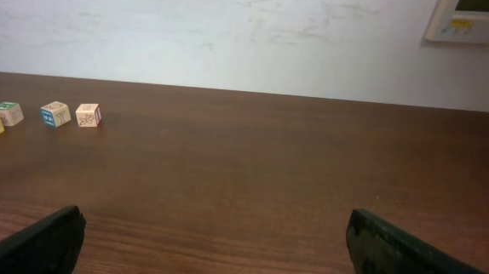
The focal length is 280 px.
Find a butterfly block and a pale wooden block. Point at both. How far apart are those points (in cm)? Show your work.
Butterfly block: pixel (89, 111), depth ≈ 45.6 cm
Pale wooden block: pixel (7, 109), depth ≈ 45.1 cm
Difference across the image ≈ 13.4 cm
Depth difference = 45.6 - 45.1 = 0.5 cm
Straight-line distance = √(difference across the image² + depth difference²) = √(13.4² + 0.5²) = 13.4 cm
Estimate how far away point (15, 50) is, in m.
0.645
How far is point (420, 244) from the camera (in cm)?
6.7
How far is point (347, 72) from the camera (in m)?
0.574
